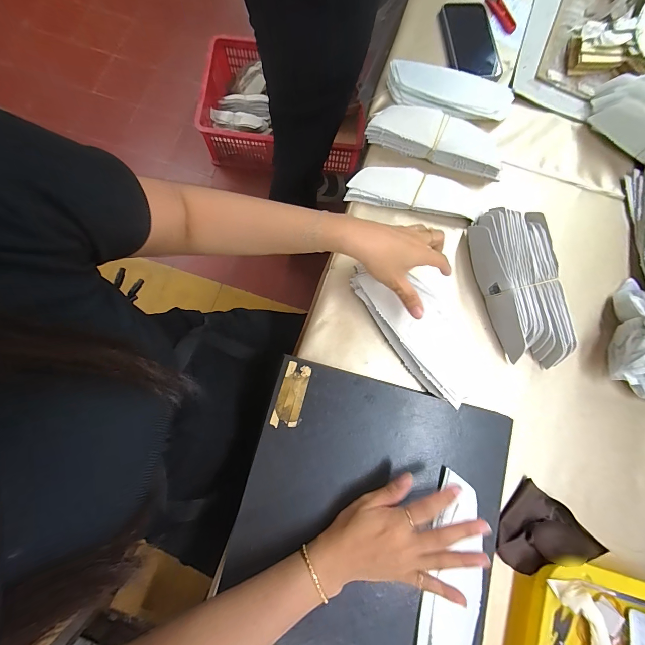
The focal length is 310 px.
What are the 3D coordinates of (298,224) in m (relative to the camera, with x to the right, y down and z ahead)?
(-0.025, -0.102, 0.328)

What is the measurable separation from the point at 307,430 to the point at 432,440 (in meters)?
0.16

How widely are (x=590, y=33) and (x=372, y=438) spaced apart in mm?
729

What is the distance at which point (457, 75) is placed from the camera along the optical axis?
0.49 m

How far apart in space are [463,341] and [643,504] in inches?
12.24

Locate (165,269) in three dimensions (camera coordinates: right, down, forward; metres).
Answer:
(-0.582, -0.198, 1.161)

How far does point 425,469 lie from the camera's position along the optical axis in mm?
389

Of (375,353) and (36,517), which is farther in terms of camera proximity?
(375,353)

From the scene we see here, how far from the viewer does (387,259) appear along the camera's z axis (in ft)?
1.11

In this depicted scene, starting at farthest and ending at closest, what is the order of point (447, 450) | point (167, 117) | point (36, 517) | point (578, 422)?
1. point (167, 117)
2. point (578, 422)
3. point (447, 450)
4. point (36, 517)

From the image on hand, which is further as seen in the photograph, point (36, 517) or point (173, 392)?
point (173, 392)

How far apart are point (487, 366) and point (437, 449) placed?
13.6 centimetres

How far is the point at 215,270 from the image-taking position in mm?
1206

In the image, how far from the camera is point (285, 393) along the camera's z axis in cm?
39.4

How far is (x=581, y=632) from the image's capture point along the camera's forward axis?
374 millimetres

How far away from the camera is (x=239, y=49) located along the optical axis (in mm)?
1172

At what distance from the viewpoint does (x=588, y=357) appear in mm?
446

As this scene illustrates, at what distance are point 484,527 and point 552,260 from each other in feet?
1.09

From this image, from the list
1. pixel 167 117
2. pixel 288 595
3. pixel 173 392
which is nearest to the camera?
pixel 173 392

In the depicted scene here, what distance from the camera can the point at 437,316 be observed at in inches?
16.53

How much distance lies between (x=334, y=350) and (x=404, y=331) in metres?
0.10

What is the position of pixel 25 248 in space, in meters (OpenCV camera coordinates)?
(-0.149, -0.037, 0.157)

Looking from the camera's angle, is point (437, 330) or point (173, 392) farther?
point (437, 330)
